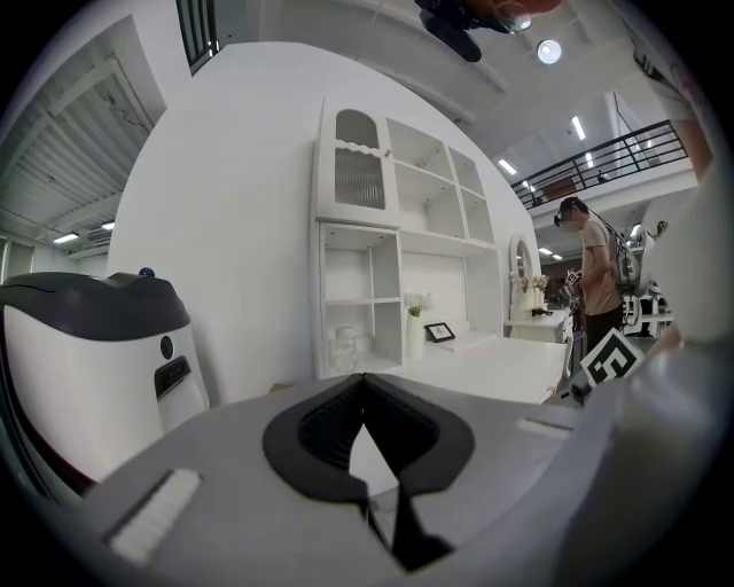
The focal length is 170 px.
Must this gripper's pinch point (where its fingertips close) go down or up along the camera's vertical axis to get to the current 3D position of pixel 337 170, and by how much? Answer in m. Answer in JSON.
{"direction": "up", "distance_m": 0.466}

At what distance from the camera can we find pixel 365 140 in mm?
564

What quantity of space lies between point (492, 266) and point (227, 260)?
1357 mm

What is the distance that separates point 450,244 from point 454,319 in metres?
0.492

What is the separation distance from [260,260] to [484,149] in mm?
6691

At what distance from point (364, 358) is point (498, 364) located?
1.699 feet

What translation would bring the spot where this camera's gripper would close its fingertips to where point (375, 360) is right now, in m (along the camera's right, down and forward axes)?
(0.035, 0.216, 0.532)

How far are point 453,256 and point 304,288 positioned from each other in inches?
35.32

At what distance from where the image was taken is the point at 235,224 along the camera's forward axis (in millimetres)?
612

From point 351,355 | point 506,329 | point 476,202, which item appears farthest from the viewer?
point 506,329

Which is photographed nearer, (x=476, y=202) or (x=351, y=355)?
(x=351, y=355)

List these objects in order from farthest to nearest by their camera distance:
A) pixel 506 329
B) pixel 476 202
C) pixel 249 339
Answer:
pixel 506 329 > pixel 476 202 > pixel 249 339

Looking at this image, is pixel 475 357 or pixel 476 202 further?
pixel 476 202

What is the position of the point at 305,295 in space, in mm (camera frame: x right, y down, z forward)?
(-247, 17, 705)

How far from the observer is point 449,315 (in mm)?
1001

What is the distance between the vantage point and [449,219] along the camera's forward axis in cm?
82.5

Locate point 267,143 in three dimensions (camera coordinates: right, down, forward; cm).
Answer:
(-50.0, -76.4, 66.2)

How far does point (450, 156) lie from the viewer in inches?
30.64

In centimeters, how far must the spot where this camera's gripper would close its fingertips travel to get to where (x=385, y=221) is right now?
54.4

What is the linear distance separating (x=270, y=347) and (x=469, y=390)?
0.717 metres

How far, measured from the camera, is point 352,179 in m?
0.534

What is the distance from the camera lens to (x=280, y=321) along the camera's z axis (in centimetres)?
66.2

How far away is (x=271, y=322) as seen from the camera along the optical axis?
649 mm

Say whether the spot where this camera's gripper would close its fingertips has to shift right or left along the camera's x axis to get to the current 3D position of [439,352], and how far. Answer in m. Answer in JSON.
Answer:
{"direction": "right", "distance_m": 0.330}

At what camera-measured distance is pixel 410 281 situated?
0.906 m

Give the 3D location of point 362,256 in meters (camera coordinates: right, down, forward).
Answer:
(-0.008, -0.166, 0.807)

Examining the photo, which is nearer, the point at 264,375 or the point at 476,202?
the point at 264,375
